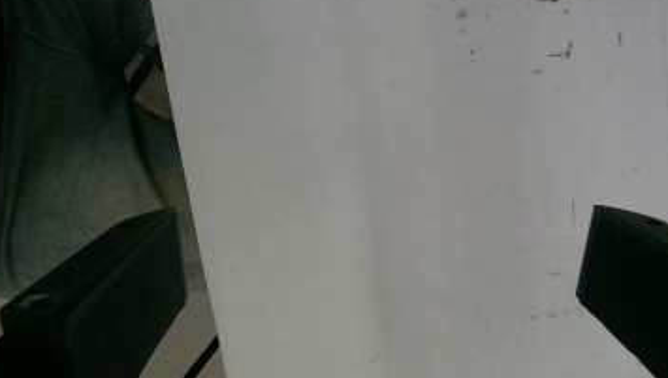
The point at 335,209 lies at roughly 0.26 meters from the camera.
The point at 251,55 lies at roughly 0.25 meters from the camera.
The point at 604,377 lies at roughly 0.26 meters from the camera.
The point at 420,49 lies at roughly 0.25 meters from the camera.
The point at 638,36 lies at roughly 0.24 meters from the camera.
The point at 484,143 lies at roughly 0.25 meters from the camera.
